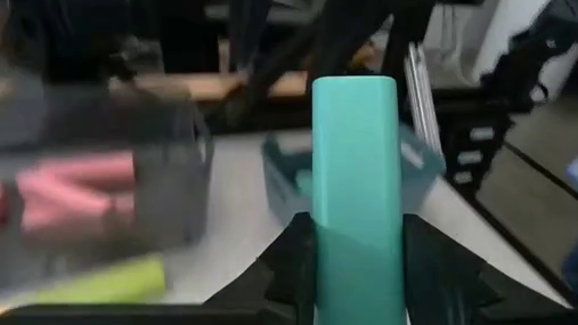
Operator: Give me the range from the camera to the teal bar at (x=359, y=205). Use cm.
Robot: 9.4
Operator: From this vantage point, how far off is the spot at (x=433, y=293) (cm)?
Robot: 7.0
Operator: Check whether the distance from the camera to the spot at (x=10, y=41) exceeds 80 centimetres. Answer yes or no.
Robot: no
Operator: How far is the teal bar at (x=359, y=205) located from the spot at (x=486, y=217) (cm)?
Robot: 32.6
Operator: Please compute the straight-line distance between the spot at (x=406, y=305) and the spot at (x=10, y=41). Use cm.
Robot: 38.6
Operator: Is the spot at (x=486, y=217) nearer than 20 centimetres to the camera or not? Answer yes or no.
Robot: no
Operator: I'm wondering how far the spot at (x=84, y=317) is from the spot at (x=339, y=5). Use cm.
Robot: 19.8
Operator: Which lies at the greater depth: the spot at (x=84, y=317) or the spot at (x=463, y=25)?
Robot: spot at (x=463, y=25)
